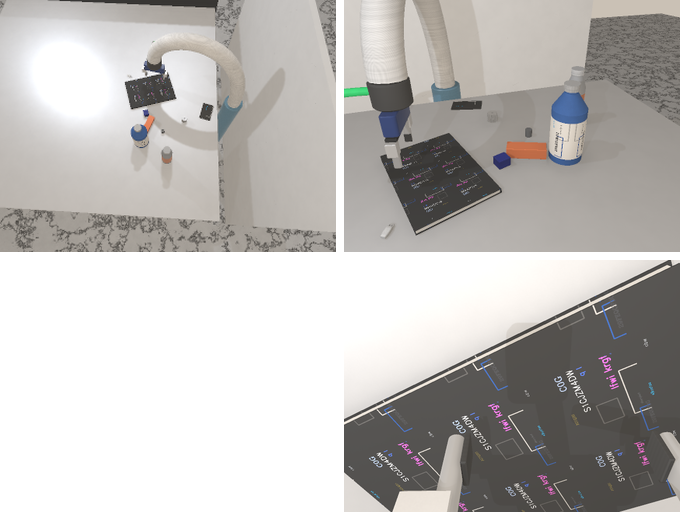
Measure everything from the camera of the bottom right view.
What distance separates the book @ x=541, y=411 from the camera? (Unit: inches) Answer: 6.7
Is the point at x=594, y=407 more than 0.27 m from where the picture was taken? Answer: no
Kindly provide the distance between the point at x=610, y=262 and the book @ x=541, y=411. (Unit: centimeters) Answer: 8.5
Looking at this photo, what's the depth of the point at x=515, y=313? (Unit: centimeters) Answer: 15.1
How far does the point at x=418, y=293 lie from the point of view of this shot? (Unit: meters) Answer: 0.147
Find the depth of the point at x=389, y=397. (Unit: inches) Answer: 7.0
